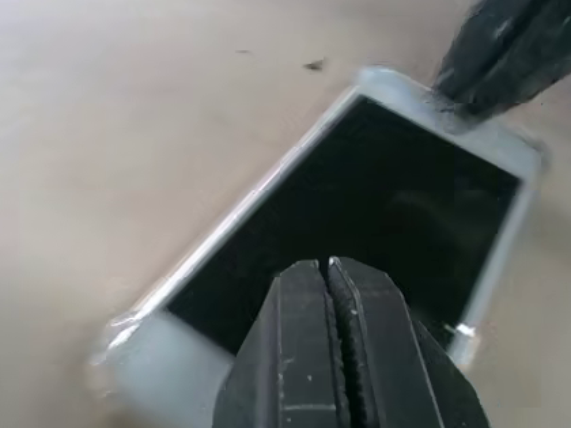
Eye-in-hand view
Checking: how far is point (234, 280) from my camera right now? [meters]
Roughly 0.116 meters
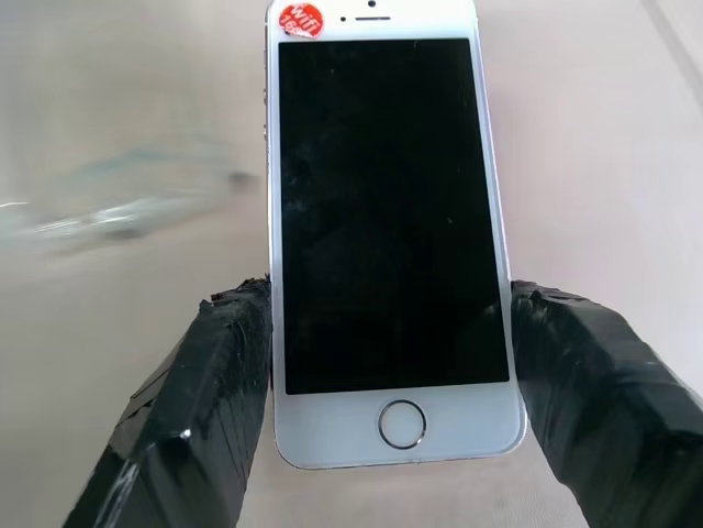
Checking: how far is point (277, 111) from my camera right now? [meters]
Roughly 0.105 meters
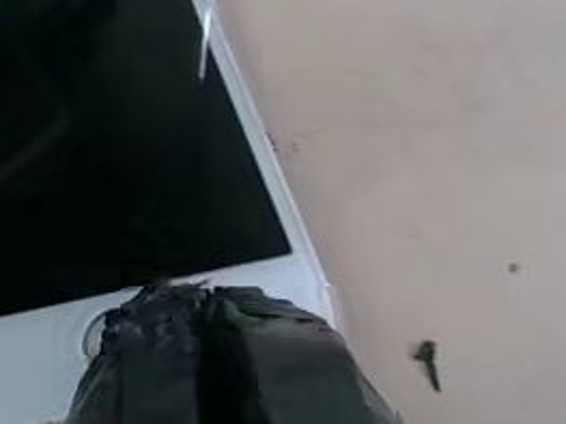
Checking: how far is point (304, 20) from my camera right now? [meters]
Roughly 0.159 meters
